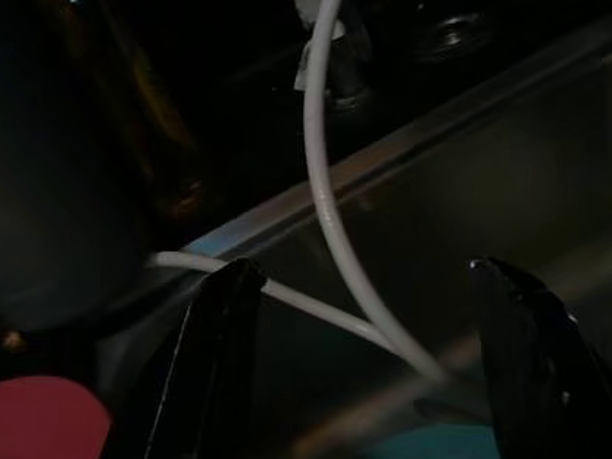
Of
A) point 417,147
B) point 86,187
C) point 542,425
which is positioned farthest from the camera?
point 417,147

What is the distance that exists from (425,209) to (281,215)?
0.109m

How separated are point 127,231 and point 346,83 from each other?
0.652ft

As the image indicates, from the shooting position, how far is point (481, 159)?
0.443 meters

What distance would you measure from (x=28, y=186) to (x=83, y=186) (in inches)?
1.24

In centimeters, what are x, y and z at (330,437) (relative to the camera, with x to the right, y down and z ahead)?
(1.9, 16.0, 46.4)

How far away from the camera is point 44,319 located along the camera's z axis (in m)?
0.361

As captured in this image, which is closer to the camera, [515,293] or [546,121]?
[515,293]

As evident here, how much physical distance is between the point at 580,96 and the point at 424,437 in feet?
0.927

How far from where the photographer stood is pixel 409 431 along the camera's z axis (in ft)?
1.457

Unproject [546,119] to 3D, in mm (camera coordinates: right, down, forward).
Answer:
(183, -84, 445)

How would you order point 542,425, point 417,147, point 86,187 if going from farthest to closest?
point 417,147 > point 86,187 > point 542,425

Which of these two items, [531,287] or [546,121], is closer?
[531,287]

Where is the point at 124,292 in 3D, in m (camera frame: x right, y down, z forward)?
(-0.117, 0.040, 0.390)

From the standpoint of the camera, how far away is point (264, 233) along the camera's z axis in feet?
1.371

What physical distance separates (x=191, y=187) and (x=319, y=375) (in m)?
0.169

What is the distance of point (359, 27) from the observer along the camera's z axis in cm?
39.9

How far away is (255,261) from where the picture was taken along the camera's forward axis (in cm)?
41.6

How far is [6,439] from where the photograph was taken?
0.946ft

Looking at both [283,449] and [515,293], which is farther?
[283,449]

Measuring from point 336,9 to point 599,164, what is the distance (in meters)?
0.276

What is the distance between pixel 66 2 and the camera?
0.352 m

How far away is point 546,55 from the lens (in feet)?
1.470
